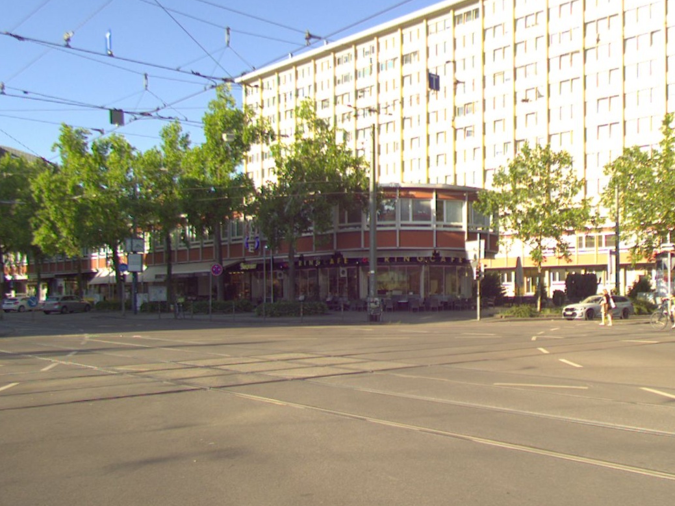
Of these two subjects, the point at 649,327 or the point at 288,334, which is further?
the point at 649,327

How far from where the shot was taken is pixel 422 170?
41.3 metres

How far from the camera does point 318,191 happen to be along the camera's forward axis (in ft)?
130

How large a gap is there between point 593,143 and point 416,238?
34.7m

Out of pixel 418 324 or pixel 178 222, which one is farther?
pixel 178 222

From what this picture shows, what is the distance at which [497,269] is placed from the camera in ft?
175

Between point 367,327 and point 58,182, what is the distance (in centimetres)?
6128

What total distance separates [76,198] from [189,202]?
38.2 feet

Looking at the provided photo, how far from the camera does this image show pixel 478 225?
1409 inches

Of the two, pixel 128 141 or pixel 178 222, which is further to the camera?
pixel 178 222

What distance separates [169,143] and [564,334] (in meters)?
47.1

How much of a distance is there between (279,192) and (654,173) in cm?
2634

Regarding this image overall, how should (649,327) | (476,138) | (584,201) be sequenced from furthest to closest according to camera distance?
(476,138) > (584,201) > (649,327)

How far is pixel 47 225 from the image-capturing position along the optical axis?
69.6 meters

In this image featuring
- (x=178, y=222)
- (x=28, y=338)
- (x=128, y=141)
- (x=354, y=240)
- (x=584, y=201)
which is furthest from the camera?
(x=178, y=222)

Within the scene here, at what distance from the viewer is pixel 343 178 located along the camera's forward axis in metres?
41.0

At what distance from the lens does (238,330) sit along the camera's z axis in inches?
462

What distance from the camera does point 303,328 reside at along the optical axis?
463 inches

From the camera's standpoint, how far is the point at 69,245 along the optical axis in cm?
8045

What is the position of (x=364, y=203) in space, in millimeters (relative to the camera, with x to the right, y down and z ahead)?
(1796, -3074, 42204)

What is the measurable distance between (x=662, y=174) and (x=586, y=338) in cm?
3798

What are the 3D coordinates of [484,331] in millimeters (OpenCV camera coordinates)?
(2584, 1338, 11110)

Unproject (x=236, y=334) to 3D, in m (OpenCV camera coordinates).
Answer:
(-1.60, 1.29, 10.77)
